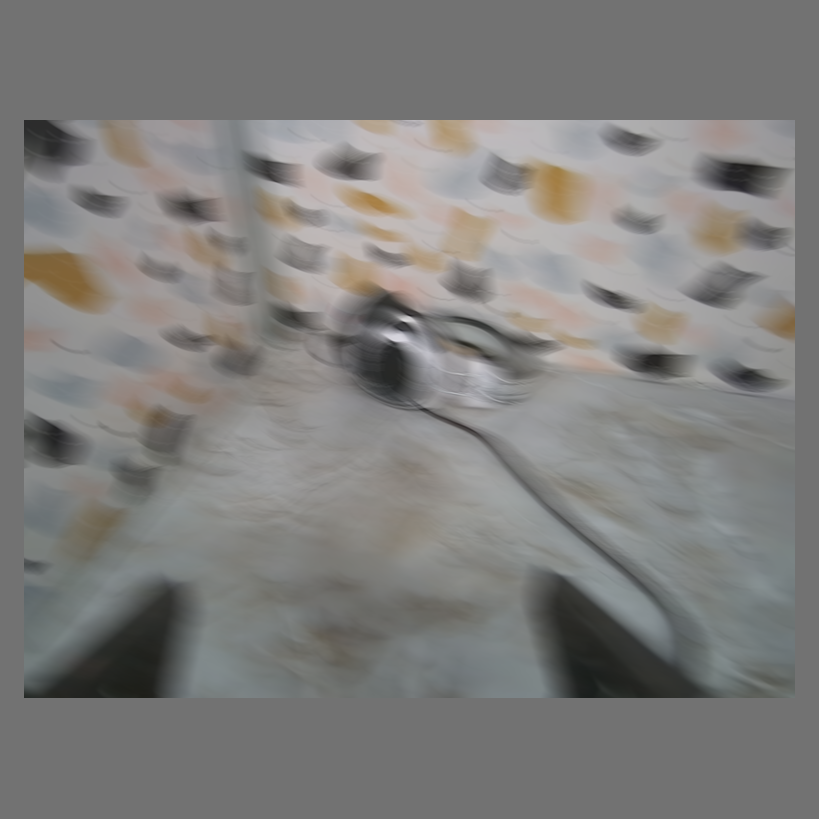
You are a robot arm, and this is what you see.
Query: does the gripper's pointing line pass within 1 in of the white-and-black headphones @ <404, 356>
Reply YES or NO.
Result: NO
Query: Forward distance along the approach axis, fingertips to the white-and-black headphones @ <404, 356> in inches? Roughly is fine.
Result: 10 in
